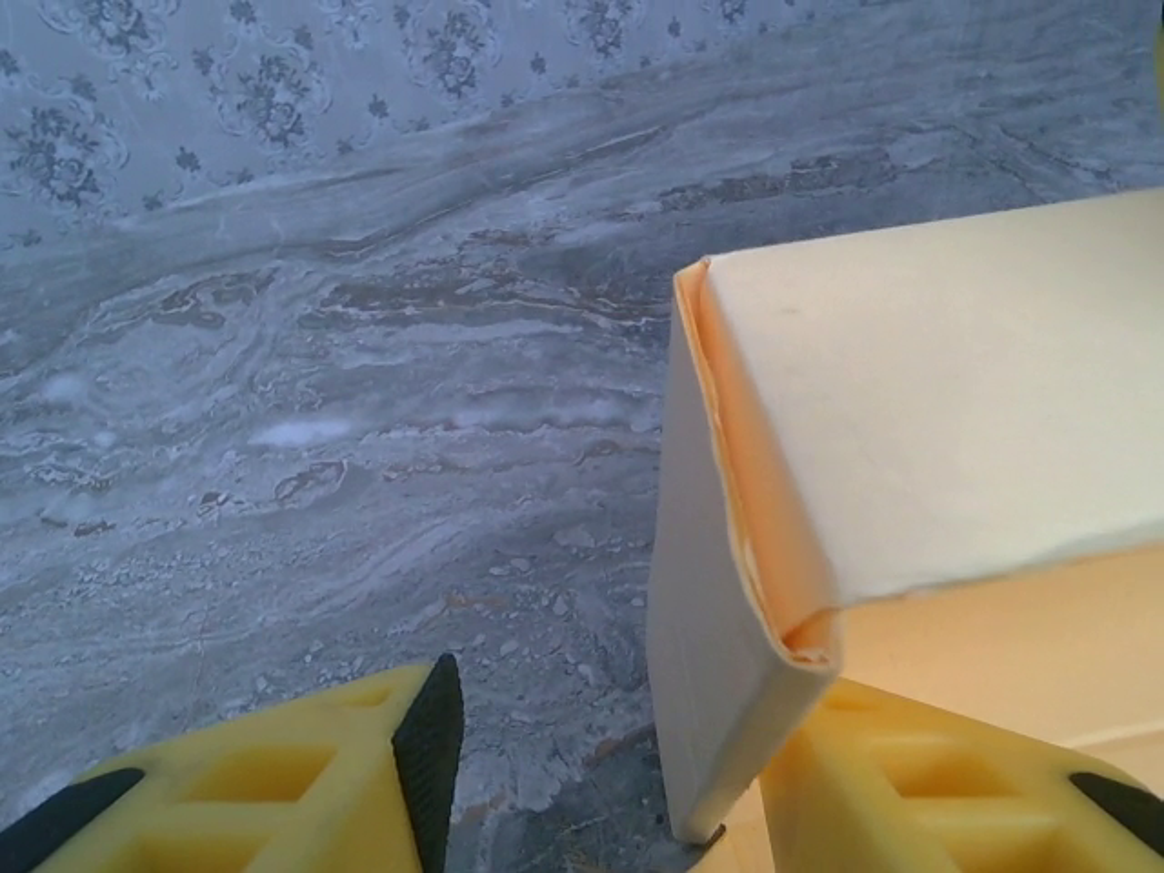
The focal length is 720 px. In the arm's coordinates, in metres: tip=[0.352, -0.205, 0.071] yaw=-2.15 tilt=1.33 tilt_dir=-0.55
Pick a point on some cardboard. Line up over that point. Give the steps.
Cardboard: pixel (915, 413)
Where the gripper would land: (629, 866)
Gap right in the image ≈ 0.032 m
Gap up in the image ≈ 0.000 m
Image right, in the arm's axes = (cos(yaw), sin(yaw)) = (cos(-2.15), sin(-2.15)) = (-0.547, -0.837)
Image up, in the arm's axes = (-sin(yaw), cos(yaw)) = (0.837, -0.547)
Move = gap right × image right + gap up × image up = 0.032 × (-0.547, -0.837) + 0.000 × (0.837, -0.547) = (-0.018, -0.027) m
Goal = tip + move = (0.352, -0.205) + (-0.018, -0.027) = (0.334, -0.232) m
Length of the move = √((-0.018)² + (-0.027)²) = 0.032 m
Already lined up (within 0.02 m)? 0.032 ≥ 0.02, so no
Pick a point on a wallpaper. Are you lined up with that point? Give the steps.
Wallpaper: pixel (142, 104)
Where the gripper would land: (629, 866)
Gap right in the image ≈ -0.248 m
Gap up in the image ≈ 0.354 m
Image right, in the arm's axes = (cos(yaw), sin(yaw)) = (cos(-2.15), sin(-2.15)) = (-0.547, -0.837)
Image up, in the arm's axes = (-sin(yaw), cos(yaw)) = (0.837, -0.547)
Move = gap right × image right + gap up × image up = -0.248 × (-0.547, -0.837) + 0.354 × (0.837, -0.547) = (0.432, 0.014) m
Goal = tip + move = (0.352, -0.205) + (0.432, 0.014) = (0.784, -0.191) m
Length of the move = √(0.432² + 0.014²) = 0.432 m
Lined up (within 0.02 m)? 0.432 ≥ 0.02, so no
